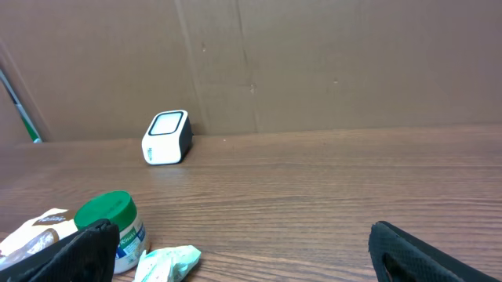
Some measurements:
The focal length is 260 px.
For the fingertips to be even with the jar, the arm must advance 17.6 centimeters.
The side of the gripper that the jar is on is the left.
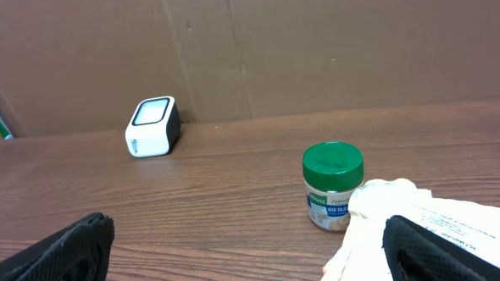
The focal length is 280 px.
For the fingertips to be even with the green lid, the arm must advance 19.0 centimeters.
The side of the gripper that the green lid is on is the right.
